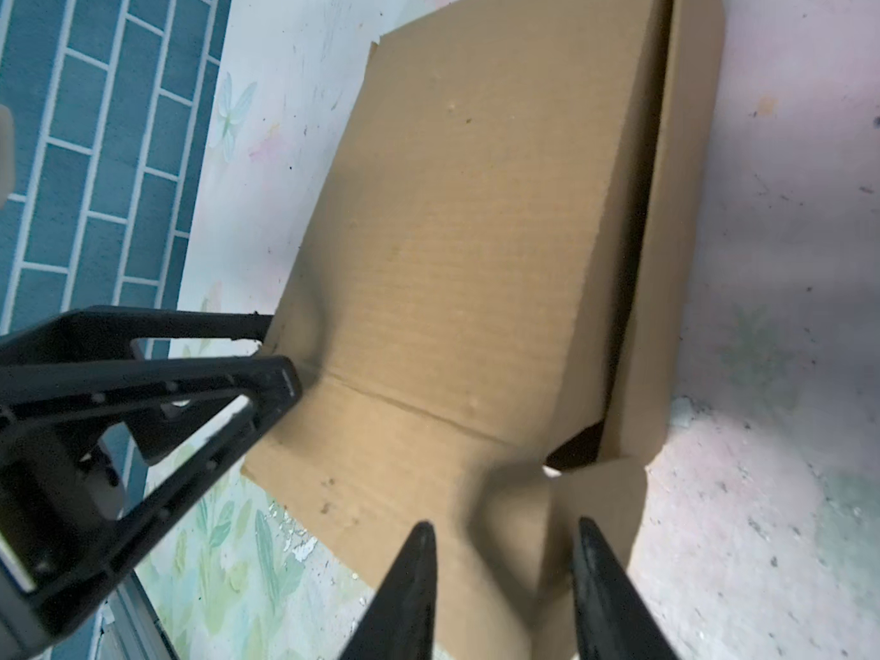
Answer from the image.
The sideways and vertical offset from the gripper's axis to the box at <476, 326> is 0.004 meters left and 0.026 meters up.
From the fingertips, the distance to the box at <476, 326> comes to 0.049 meters.
